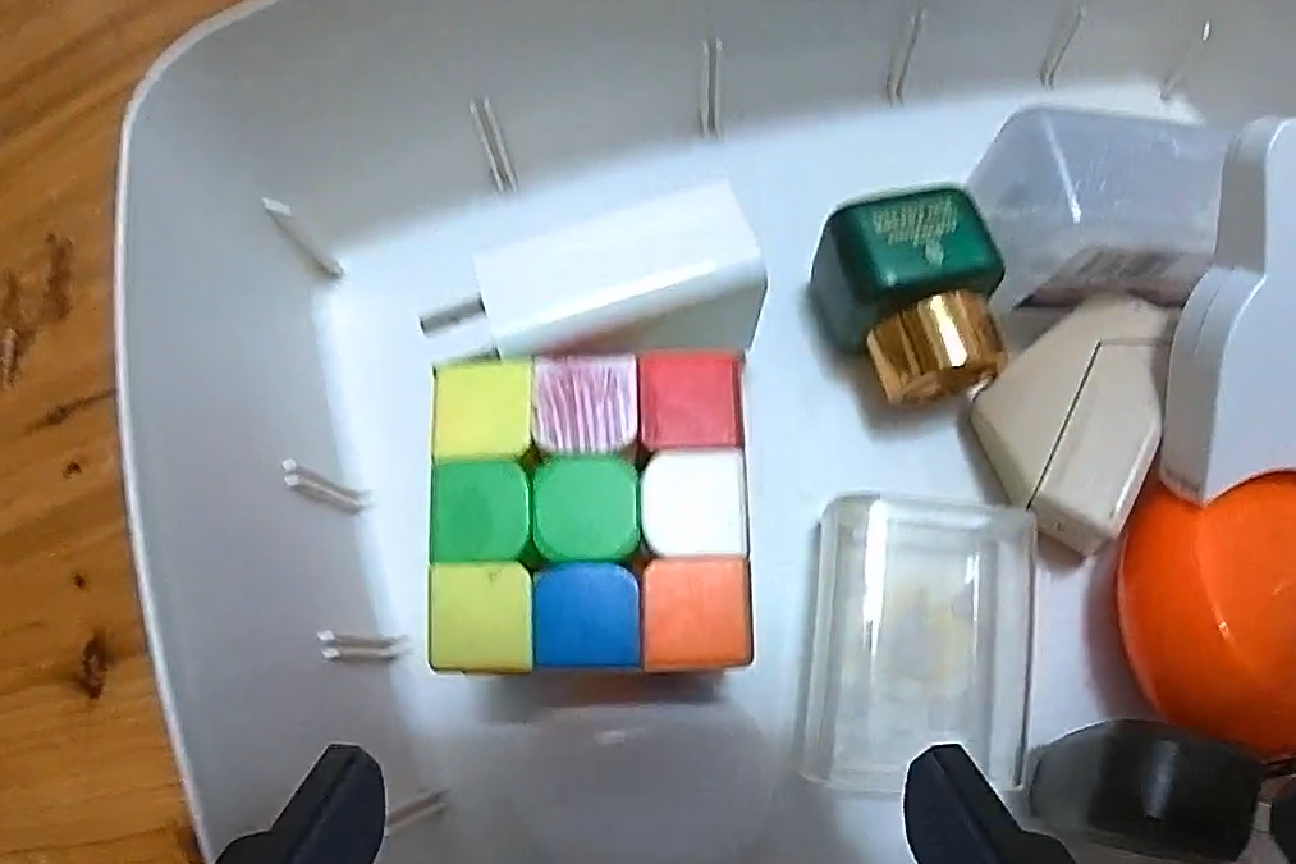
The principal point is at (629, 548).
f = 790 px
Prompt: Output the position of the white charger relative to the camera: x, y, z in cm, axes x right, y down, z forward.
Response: (-0.3, -5.2, 14.3)

